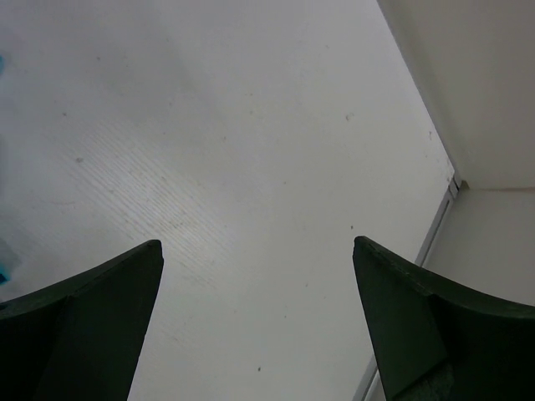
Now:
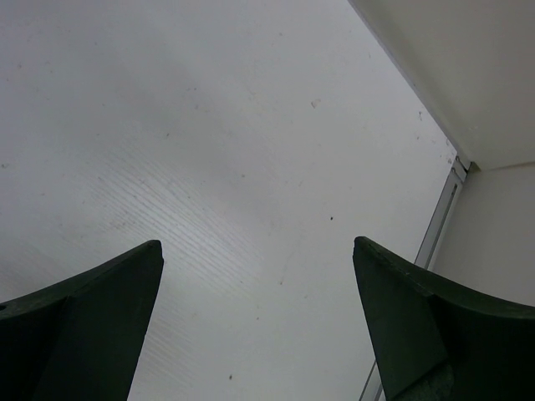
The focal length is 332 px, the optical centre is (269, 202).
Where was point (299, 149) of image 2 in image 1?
[332, 160]
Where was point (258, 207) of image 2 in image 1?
[294, 214]
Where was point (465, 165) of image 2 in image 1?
[457, 183]
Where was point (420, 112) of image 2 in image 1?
[430, 131]
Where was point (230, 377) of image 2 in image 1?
[258, 369]
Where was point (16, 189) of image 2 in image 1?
[87, 184]
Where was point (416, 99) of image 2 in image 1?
[429, 119]
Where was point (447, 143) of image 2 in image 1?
[448, 162]
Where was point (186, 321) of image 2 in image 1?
[227, 318]
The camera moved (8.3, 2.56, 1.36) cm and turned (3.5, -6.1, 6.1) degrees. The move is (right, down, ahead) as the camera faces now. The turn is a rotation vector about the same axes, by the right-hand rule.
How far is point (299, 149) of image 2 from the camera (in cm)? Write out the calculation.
Same point in image 1: (332, 160)
Lens distortion: small
Corrected for the turn = (332, 160) rotated by (-3.5, 6.1, -6.1) degrees = (365, 171)
Shift in x = 365 − 299 = 66 px
Pixels from centre = 365 − 269 = 96 px
Depth = (focal length × move right − pixels from centre × move ahead) ÷ shift = (332 × 8.3 − 96 × 1.36) ÷ 66 = (2755.6 − 130.56) ÷ 66 = 2625.04 ÷ 66 = 39.8 cm
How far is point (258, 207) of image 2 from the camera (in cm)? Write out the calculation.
Same point in image 1: (294, 214)
Lens distortion: small
Corrected for the turn = (294, 214) rotated by (-3.5, 6.1, -6.1) degrees = (332, 230)
Shift in x = 332 − 258 = 74 px
Pixels from centre = 332 − 269 = 63 px
Depth = (focal length × move right − pixels from centre × move ahead) ÷ shift = (332 × 8.3 − 63 × 1.36) ÷ 74 = (2755.6 − 85.68) ÷ 74 = 2669.92 ÷ 74 = 36.1 cm
